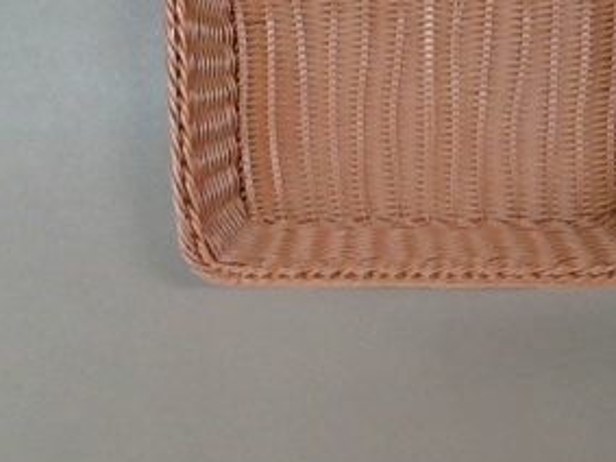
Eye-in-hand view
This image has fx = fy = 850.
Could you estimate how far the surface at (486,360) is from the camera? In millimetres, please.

approximately 633 mm

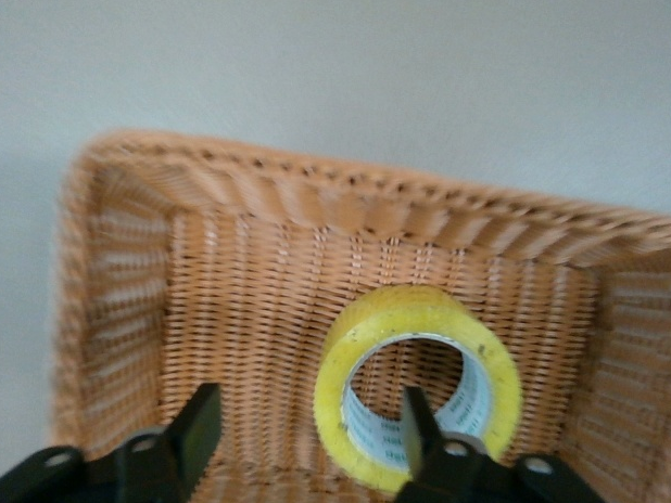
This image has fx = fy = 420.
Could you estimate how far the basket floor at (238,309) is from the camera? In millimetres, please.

approximately 277 mm

